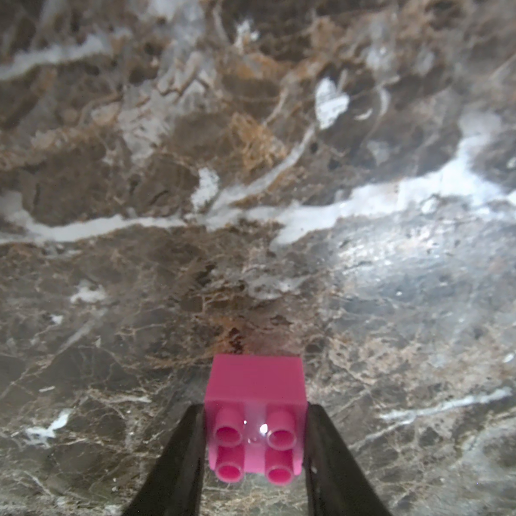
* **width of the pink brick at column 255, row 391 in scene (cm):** 3.0
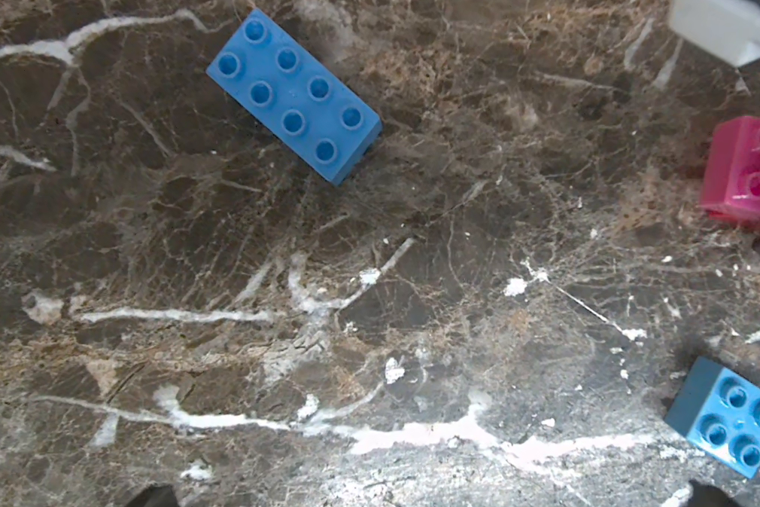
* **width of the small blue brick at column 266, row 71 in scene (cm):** 3.1
